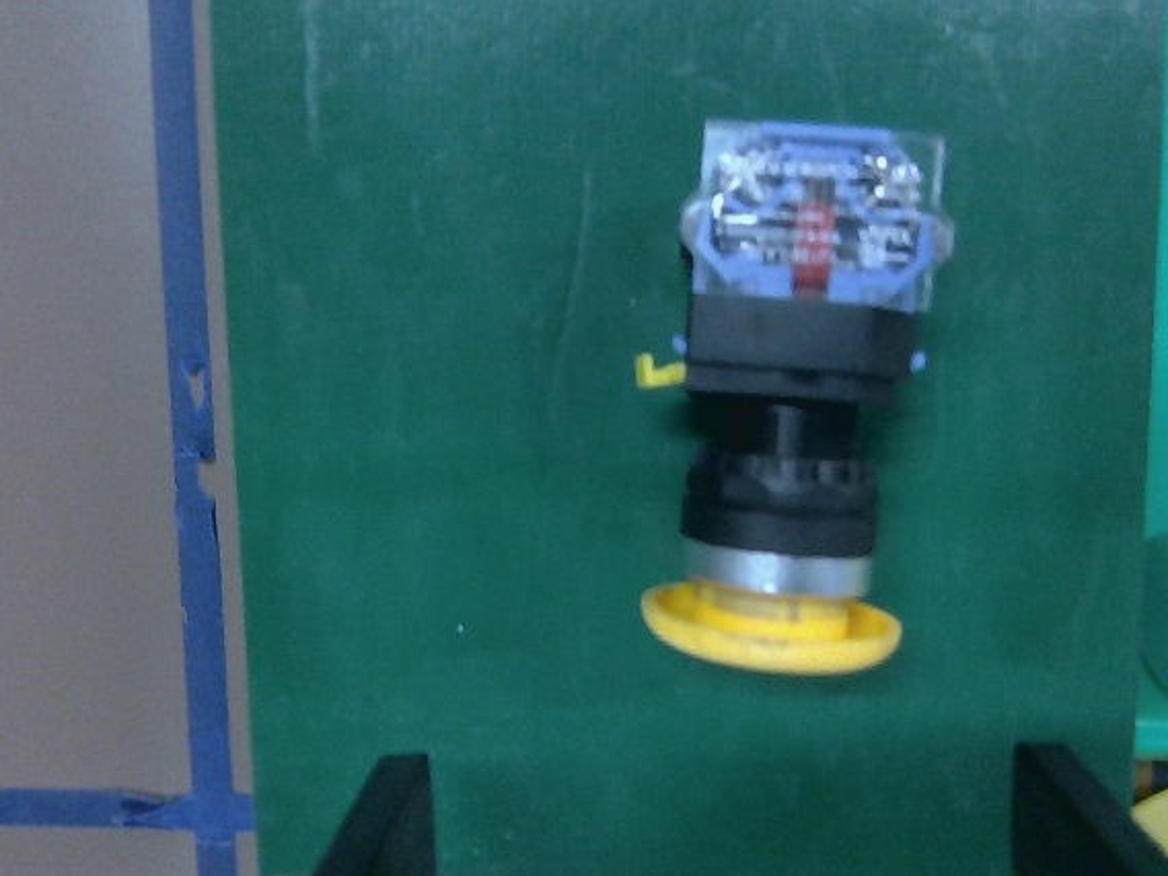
Q: Compute the real length of the yellow cap at pixel <768, 632>.
A: 1.5 inches
Q: What is the distance between the camera and the yellow cap at pixel <768, 632>?
A: 5.3 inches
